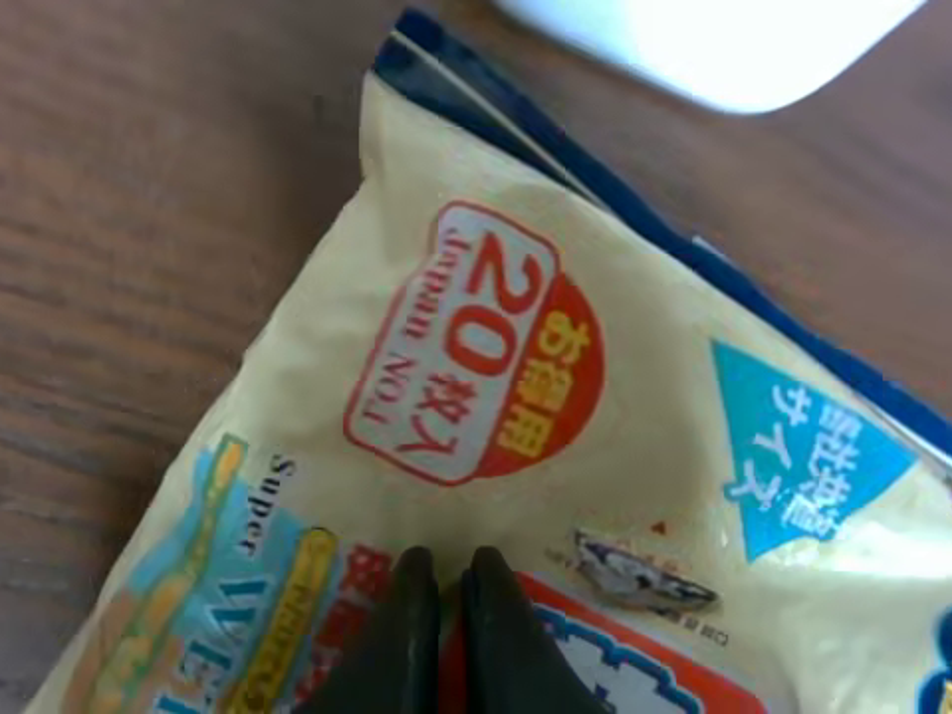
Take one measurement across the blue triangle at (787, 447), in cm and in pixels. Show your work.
Real span ≈ 2.5 cm
Edges: (744, 528), (819, 391)
Apparent span = √((819 − 744)² + (528 − 391)²) = 156 px
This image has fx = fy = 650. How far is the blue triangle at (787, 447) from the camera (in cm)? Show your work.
Distance = focal length × real span ÷ apparent span = 650 × 2.5 ÷ 156 = 10.4 cm
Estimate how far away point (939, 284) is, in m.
0.18
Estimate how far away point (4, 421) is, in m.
0.10
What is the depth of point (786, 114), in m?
0.17
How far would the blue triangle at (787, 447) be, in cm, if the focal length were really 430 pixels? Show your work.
Distance = focal length × real span ÷ apparent span = 430 × 2.5 ÷ 156 = 6.9 cm
